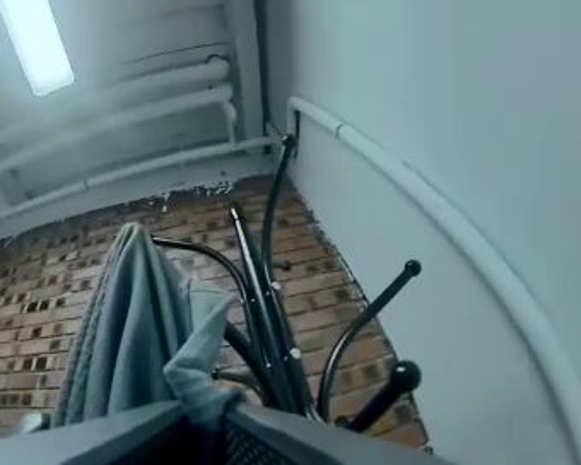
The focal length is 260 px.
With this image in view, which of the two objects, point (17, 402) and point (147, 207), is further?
point (147, 207)

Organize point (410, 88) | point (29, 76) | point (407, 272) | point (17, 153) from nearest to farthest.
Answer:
1. point (407, 272)
2. point (410, 88)
3. point (29, 76)
4. point (17, 153)

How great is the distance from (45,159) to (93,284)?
3.697 feet

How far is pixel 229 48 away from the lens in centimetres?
124.7

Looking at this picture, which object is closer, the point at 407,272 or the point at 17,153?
the point at 407,272

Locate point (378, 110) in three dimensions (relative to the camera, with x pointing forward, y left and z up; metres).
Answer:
(0.616, -0.218, 0.289)

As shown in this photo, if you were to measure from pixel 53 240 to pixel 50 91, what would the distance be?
2.248 ft

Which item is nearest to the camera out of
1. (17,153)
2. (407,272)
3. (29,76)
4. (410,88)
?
(407,272)

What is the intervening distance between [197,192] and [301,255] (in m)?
0.616

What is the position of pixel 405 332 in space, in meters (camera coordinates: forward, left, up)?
(0.641, -0.306, -0.244)

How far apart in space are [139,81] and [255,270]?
1.164m

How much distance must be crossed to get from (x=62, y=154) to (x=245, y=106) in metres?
1.163

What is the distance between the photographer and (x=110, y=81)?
1.094 meters

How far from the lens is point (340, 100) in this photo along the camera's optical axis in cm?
75.6

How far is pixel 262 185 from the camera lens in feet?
4.118

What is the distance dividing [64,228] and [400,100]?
4.649 feet

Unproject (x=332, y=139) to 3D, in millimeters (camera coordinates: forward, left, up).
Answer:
(867, -144, 304)

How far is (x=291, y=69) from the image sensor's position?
1.013 metres

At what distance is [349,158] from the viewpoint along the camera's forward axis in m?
0.800

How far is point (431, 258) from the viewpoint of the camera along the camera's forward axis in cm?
55.1

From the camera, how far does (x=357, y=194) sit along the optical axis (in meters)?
0.795

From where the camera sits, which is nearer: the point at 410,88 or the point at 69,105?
the point at 410,88

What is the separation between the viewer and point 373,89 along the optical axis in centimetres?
61.3
